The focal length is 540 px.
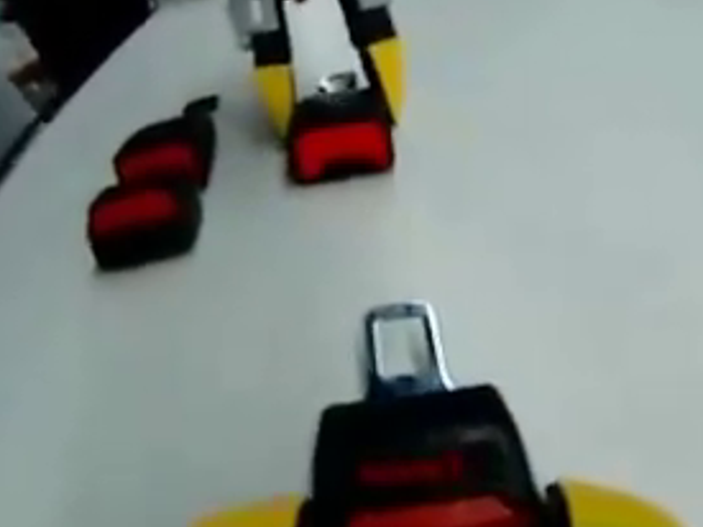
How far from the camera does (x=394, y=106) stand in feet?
0.959

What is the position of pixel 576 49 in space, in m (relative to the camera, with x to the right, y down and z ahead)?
(0.185, -0.180, 0.399)

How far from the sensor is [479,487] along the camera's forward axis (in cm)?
10.3

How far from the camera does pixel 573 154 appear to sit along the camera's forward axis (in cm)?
26.2

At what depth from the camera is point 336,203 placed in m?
0.255

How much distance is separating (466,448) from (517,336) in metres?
0.071

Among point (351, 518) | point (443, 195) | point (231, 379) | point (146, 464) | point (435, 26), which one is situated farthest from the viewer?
point (435, 26)

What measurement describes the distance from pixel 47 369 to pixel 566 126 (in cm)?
29.3

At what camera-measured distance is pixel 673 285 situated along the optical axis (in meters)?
0.178

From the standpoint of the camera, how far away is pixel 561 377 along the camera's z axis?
157 mm

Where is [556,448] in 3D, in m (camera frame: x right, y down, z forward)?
(0.057, 0.053, 0.138)

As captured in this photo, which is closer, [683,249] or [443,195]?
[683,249]

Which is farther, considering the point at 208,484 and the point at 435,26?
the point at 435,26

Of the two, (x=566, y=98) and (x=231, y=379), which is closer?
(x=231, y=379)

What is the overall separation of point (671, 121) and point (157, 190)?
29.0 centimetres

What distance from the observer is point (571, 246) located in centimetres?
20.5

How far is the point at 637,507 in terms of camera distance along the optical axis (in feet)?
0.282

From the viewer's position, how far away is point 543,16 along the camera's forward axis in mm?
492

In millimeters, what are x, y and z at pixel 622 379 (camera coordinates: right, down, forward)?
(84, 37, 151)

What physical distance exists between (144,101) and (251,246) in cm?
28.6

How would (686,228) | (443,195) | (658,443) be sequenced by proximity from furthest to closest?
(443,195)
(686,228)
(658,443)

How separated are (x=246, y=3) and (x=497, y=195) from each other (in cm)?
17.4

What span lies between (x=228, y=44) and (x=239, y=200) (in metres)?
0.363
